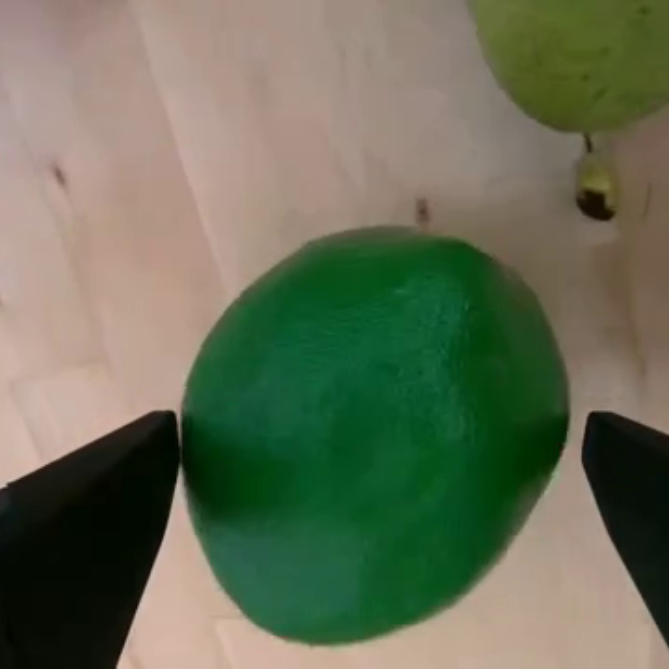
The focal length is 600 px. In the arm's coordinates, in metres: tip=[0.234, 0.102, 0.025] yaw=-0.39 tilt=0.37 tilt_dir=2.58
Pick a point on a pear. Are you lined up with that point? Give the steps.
Pear: at (595, 58)
Where the gripper would land: (389, 445)
Error right in the picture ≈ 0.028 m
Error up in the picture ≈ 0.061 m
Picture right, in the arm's axes = (cos(yaw), sin(yaw)) = (cos(-0.39), sin(-0.39)) = (0.925, -0.380)
Picture up, in the arm's axes = (-sin(yaw), cos(yaw)) = (0.380, 0.925)
Move = error right * picture right + error up * picture up = 0.028 * (0.925, -0.380) + 0.061 * (0.380, 0.925) = (0.049, 0.046) m
Target = tip + move = (0.234, 0.102) + (0.049, 0.046) = (0.283, 0.148) m
Distance to move = sqrt(0.049^2 + 0.046^2) = 0.067 m
Lined up (within 0.02 m)? 0.067 >= 0.02, so no
